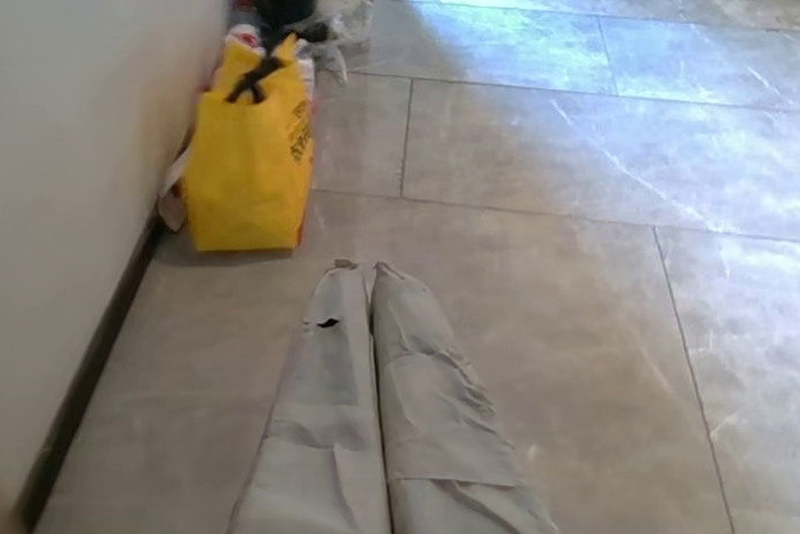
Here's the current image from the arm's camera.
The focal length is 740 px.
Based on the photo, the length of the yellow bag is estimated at 30 cm.
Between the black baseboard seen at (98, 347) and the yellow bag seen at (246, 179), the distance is 30 cm.
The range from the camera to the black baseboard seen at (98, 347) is 97 cm.
